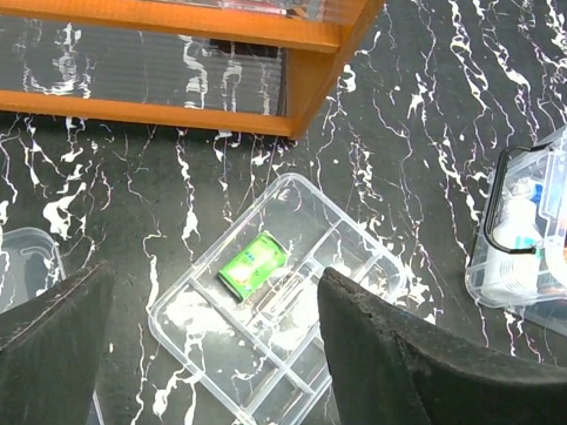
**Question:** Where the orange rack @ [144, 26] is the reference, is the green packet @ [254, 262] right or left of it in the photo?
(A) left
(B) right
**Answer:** (B)

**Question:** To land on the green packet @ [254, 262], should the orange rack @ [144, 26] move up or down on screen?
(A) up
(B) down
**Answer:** (B)

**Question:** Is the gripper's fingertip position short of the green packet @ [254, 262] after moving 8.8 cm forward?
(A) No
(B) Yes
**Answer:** (B)

